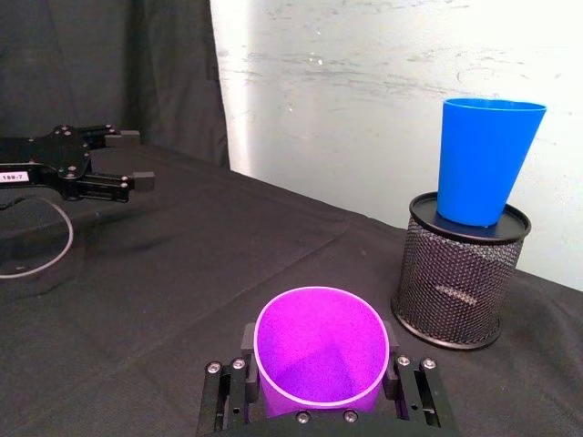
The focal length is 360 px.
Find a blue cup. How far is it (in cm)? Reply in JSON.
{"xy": [486, 134], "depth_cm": 22.2}
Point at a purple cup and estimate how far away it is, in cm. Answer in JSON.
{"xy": [321, 340], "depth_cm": 17.1}
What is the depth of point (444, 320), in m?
0.268
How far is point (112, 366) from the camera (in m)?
0.253
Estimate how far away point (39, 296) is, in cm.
32.2
